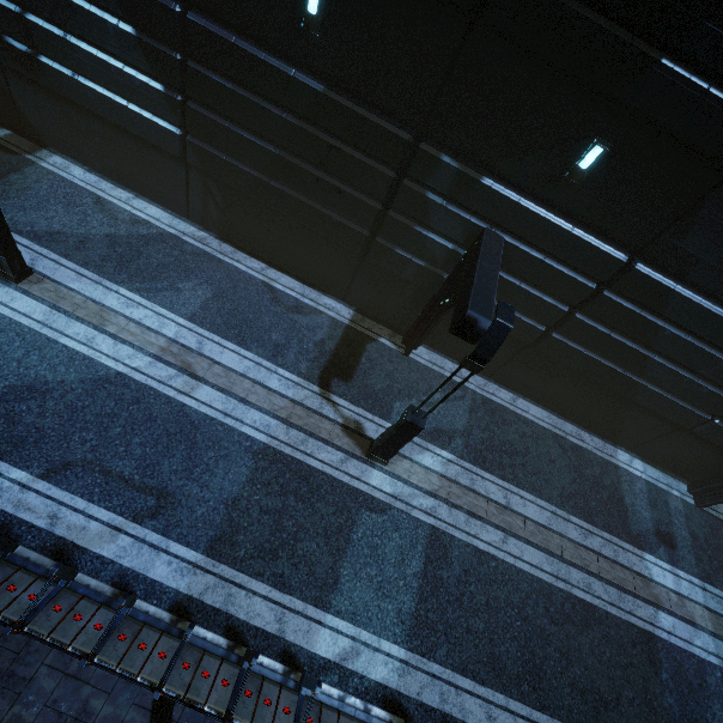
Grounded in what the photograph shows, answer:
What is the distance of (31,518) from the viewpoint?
744 centimetres

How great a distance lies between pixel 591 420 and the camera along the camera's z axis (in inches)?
552

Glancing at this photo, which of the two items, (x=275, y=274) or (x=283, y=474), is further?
(x=275, y=274)

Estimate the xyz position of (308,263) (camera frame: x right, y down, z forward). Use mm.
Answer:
(-1807, -3291, 12840)

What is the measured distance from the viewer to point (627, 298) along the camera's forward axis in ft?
33.7

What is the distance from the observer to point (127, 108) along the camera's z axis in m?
10.5

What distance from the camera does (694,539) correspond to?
13.3 meters

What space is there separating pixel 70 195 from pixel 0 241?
401cm

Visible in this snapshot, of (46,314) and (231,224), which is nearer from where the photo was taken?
(46,314)

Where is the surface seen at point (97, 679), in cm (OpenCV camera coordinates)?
(-456, 548, 663)

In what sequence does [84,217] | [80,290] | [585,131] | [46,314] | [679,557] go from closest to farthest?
[585,131] → [46,314] → [80,290] → [84,217] → [679,557]

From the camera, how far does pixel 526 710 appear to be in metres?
8.71

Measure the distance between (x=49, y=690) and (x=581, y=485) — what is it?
1408 cm

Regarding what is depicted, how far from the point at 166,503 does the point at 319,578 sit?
3.76 metres

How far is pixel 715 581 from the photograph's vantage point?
12620mm

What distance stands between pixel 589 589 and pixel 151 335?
1400 centimetres

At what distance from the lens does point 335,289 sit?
13271 millimetres

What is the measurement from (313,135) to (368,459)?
28.1ft

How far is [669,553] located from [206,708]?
13.9 m

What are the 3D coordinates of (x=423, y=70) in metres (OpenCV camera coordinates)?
(1.30, -6.18, 8.04)

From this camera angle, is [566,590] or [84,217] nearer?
[566,590]

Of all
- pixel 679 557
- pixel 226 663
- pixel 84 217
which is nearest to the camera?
pixel 226 663

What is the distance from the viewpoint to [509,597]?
32.6 ft
